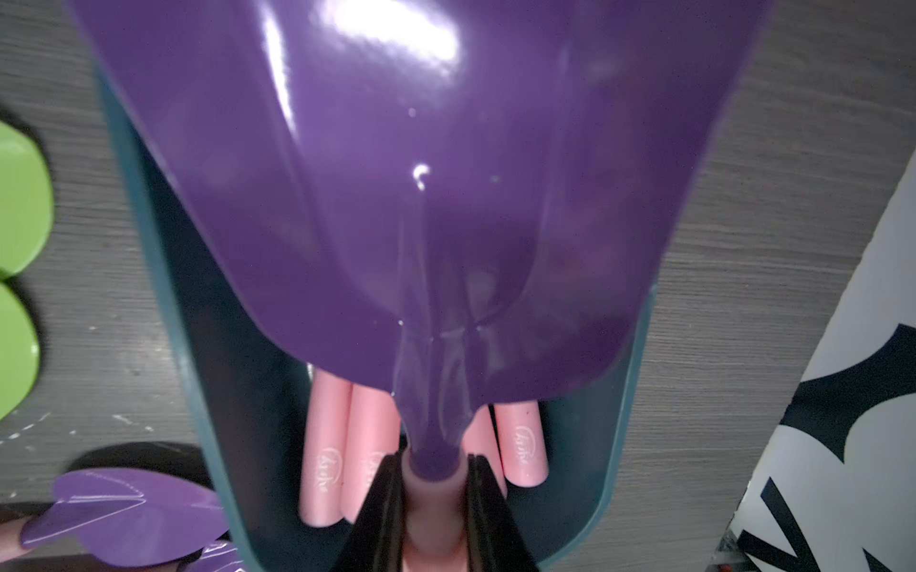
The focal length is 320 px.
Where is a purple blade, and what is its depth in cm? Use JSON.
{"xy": [141, 517], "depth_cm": 18.3}
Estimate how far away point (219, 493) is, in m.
0.12
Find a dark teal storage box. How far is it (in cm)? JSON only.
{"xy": [246, 384], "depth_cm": 13.0}
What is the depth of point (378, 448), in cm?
14.3
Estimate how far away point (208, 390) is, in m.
0.11
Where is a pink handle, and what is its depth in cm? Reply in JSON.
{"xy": [329, 402], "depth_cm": 15.0}
